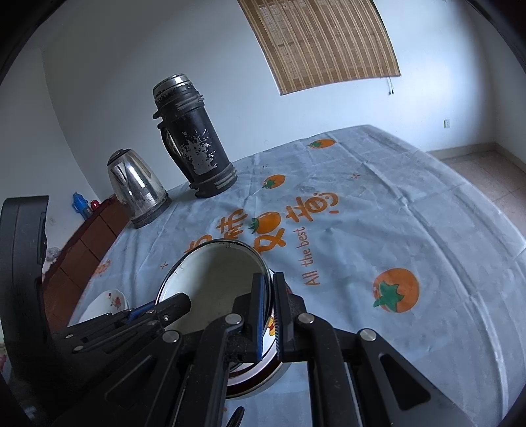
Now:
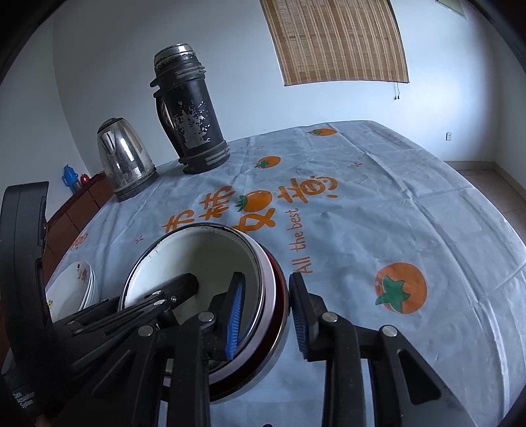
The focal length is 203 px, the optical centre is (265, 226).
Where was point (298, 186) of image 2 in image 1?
[303, 205]
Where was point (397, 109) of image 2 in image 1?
[392, 104]
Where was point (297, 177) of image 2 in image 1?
[301, 196]
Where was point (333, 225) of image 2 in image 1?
[336, 240]
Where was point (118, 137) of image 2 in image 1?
[128, 168]
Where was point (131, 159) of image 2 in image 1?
[143, 186]
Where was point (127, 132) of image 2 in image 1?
[135, 161]
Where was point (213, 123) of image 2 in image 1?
[218, 149]
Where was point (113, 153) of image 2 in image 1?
[126, 183]
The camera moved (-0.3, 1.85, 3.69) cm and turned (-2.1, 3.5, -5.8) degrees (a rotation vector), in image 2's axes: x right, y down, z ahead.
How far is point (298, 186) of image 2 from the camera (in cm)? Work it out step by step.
In image 1: (303, 205)
Lens distortion: small
Corrected for the turn = (303, 205) rotated by (2.1, -3.5, 5.8) degrees = (293, 201)
Shift in y = 201 - 186 = 15 px
Pixels from centre = 201 - 226 = -25 px
Depth = (focal length * move down - pixels from centre * move ahead) / shift = (203 * 1.85 - (-25) * 3.69) / 15 = (375.55 - (-92.25)) / 15 = 467.8 / 15 = 31.2 cm
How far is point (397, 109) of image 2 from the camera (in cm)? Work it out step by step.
In image 1: (392, 104)
Lens distortion: too large to triangulate
Depth: about 133.9 cm
